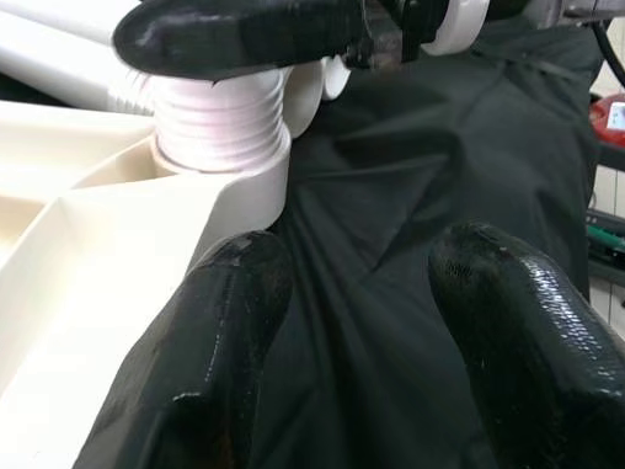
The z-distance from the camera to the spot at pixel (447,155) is 25.8 centimeters.
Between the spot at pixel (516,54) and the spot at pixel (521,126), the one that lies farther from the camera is the spot at pixel (516,54).
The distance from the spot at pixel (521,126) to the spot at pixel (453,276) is 22.9 centimeters.
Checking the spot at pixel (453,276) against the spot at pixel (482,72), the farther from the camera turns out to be the spot at pixel (482,72).
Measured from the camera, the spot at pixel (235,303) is 7.1 centimeters away.
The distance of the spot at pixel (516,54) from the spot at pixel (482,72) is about 5.3 centimeters.
